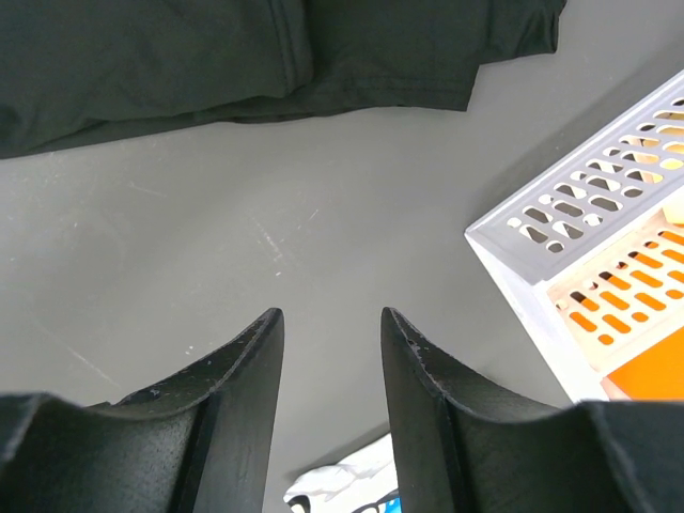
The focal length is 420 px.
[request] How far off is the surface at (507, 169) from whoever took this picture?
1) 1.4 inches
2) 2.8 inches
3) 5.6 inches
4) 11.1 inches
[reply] 4
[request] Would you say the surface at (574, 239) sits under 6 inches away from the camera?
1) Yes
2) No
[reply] 2
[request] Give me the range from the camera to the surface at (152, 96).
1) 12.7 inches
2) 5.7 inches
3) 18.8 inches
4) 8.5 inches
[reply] 4
